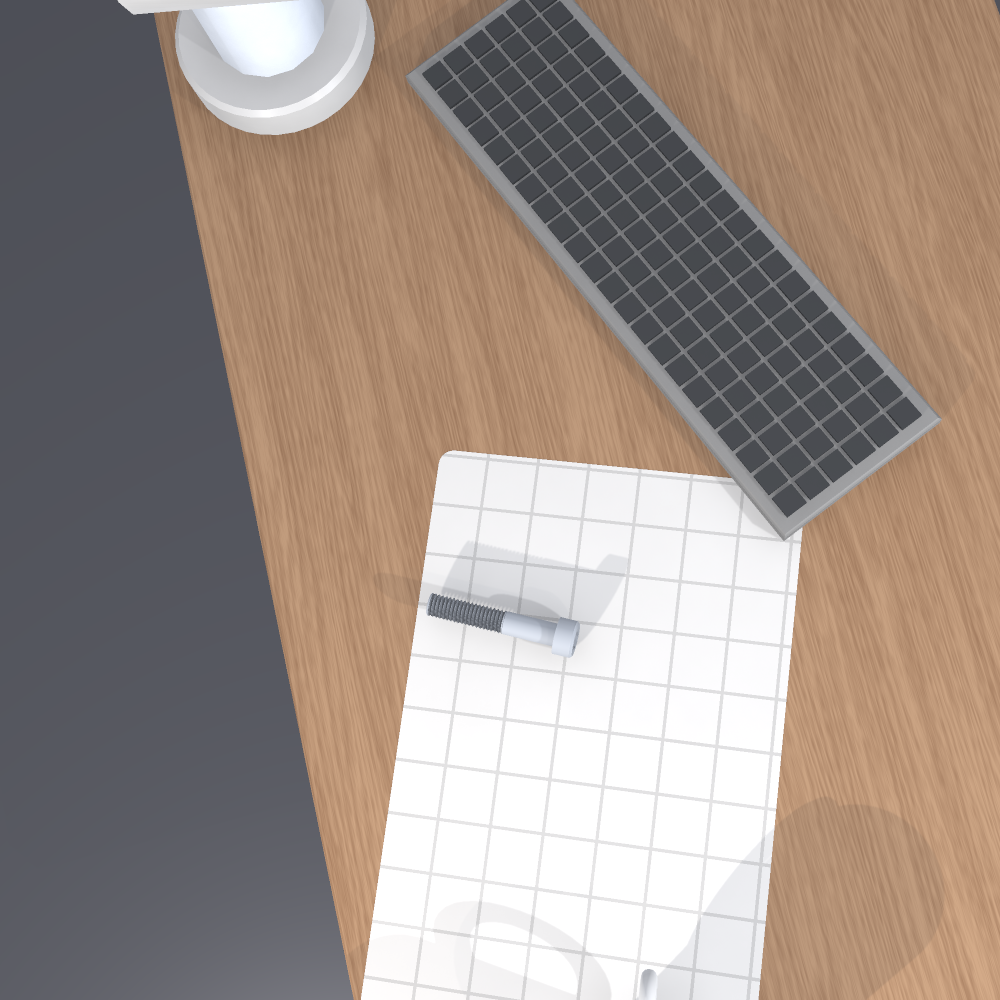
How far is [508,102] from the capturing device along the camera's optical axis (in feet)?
3.385

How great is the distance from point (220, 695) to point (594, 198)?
90.5 centimetres

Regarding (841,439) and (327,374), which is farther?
(327,374)

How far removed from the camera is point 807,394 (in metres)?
0.960

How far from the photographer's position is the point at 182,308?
180.8 centimetres

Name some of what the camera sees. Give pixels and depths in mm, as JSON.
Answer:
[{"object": "keyboard", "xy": [674, 258], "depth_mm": 994}]

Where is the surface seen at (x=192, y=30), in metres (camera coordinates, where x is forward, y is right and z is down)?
(1.058, -0.225, -0.344)

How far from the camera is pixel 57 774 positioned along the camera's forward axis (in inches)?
66.94

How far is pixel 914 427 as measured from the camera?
3.107 ft

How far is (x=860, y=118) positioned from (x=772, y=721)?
0.425m

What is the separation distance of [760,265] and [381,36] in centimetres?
33.7

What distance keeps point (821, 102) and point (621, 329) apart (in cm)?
22.0

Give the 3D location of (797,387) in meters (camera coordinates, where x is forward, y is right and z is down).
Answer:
(0.960, 0.198, -0.075)

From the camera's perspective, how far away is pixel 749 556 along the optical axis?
95.7 centimetres

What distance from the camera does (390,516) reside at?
99.6 cm

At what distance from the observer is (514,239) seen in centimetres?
102.7
